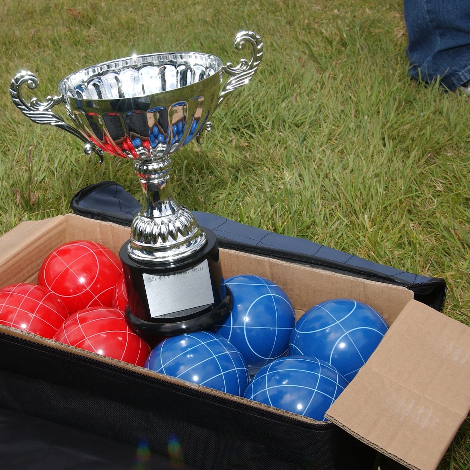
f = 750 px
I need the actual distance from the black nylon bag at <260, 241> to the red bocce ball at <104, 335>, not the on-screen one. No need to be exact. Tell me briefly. They're about 0.29 m apart.
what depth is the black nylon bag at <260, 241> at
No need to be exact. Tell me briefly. That's 1.05 m.
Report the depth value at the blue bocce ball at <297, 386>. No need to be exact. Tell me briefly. Maybe 0.76 m.
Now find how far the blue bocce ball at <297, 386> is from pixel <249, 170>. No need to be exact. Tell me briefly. About 0.57 m, straight-line.
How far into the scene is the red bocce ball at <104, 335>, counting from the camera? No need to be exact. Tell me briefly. The camera is 0.86 m from the red bocce ball at <104, 335>.
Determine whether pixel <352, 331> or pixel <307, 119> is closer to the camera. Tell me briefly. Pixel <352, 331>, I think.
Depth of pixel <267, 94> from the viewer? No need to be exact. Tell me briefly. Pixel <267, 94> sits about 1.43 m away.
